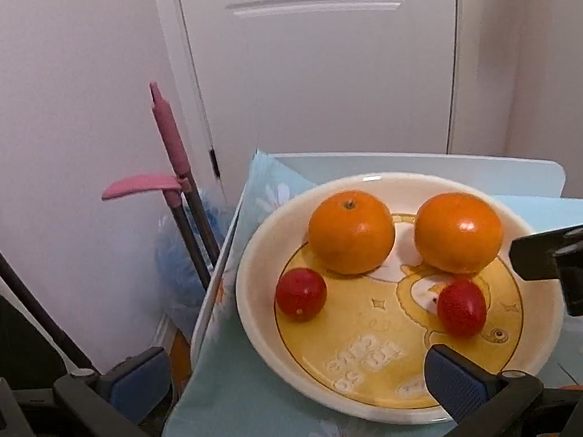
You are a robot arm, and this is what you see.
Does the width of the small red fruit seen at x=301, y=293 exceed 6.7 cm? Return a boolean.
false
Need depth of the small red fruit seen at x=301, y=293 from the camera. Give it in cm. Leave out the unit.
25.0
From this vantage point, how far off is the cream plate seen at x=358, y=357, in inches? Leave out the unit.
9.4
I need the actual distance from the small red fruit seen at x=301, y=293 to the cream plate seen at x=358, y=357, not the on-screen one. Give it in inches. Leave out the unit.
2.0
